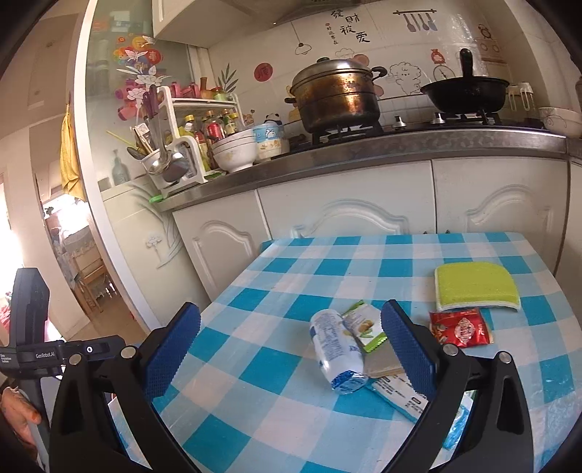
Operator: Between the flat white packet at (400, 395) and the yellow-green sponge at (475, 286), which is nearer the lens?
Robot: the flat white packet
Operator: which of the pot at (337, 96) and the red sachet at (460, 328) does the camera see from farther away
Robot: the pot
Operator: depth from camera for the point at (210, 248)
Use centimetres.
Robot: ~72.4 centimetres
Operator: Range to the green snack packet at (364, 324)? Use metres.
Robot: ~0.225 metres
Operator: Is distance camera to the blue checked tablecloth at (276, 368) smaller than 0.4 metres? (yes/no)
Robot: yes
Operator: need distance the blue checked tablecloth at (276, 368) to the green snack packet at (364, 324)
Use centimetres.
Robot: ~10.9 centimetres
